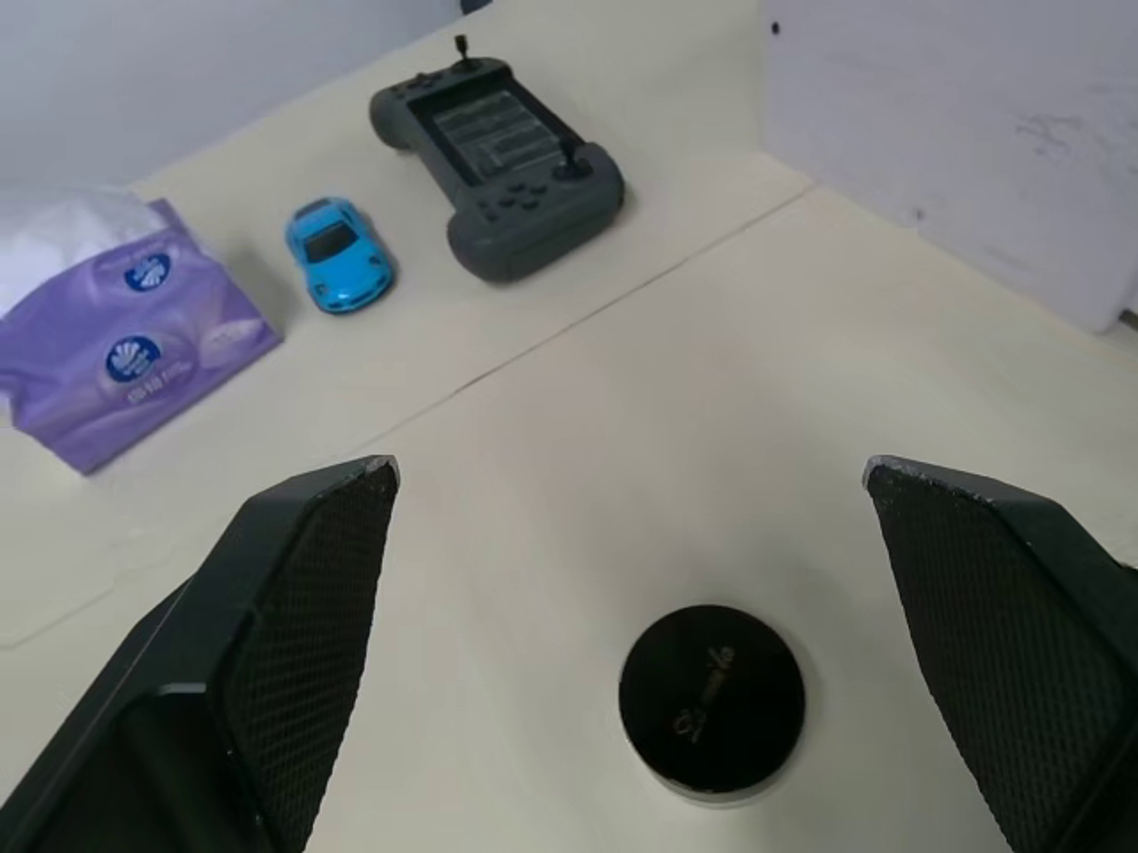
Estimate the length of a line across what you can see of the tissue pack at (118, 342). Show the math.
Real size ~ 8.3 cm
Endpoints: (67, 270), (170, 415)
Size in the image = sqrt((170 - 67)**2 + (415 - 270)**2) = 178 px
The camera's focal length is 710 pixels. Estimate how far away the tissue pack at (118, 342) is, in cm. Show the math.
Depth = focal length * real size / size in the image = 710 * 8.3 / 178 = 33.1 cm
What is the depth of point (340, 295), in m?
0.375
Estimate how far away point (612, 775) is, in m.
0.200
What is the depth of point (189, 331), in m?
0.350
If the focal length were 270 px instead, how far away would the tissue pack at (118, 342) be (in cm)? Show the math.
Depth = focal length * real size / size in the image = 270 * 8.3 / 178 = 12.6 cm
